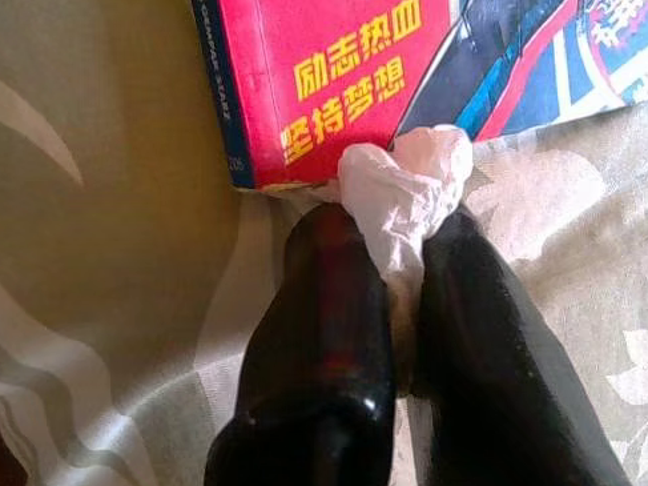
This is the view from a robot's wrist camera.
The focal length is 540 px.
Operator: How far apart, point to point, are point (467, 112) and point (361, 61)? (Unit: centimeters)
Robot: 2.6 cm
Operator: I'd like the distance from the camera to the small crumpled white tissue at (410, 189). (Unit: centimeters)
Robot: 8.2 cm
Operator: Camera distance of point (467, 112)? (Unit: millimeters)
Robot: 100 mm
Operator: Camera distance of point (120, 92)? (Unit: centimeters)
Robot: 8.0 cm
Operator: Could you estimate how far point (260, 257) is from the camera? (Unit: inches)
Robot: 3.6 in
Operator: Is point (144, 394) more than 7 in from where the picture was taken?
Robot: No
